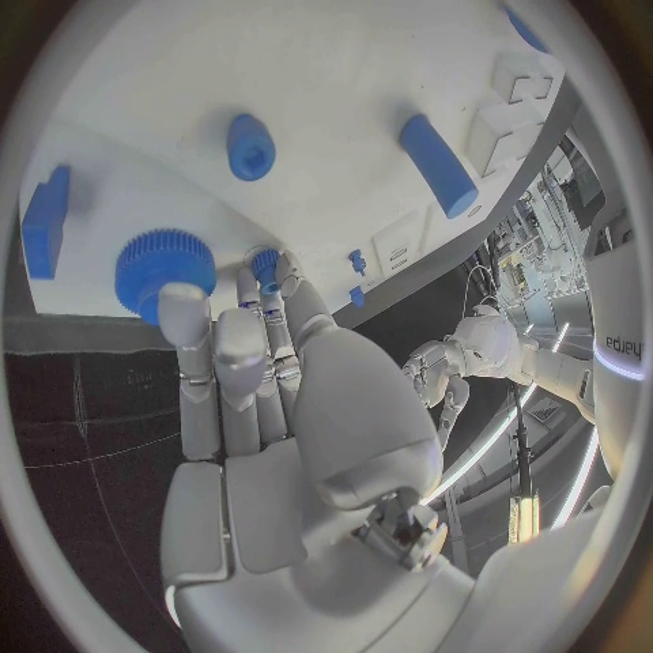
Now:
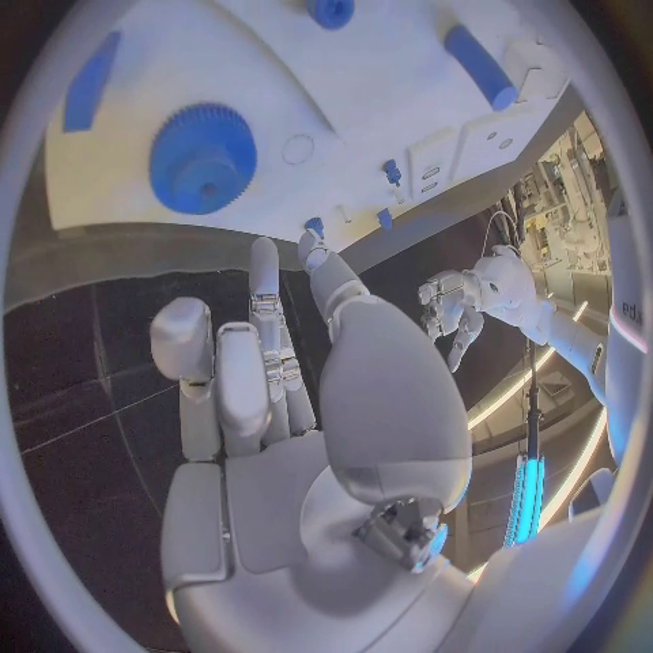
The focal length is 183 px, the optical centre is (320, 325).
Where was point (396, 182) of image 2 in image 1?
[361, 272]
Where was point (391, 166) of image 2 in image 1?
[356, 256]
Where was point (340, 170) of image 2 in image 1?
[304, 267]
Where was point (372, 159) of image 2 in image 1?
[336, 252]
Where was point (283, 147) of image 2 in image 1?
[242, 257]
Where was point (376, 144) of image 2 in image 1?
[338, 241]
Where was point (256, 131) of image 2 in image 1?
[213, 248]
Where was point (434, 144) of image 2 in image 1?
[399, 230]
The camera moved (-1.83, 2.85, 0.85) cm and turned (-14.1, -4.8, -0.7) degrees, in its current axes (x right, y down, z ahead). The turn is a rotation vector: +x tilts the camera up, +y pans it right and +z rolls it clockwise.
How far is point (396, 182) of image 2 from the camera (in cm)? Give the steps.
Same point in image 1: (361, 272)
Lens distortion: too large to triangulate
Estimated depth ≈ 14.9 cm
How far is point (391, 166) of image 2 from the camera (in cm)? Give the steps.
Same point in image 1: (356, 256)
Lens distortion: too large to triangulate
Estimated depth ≈ 14.4 cm
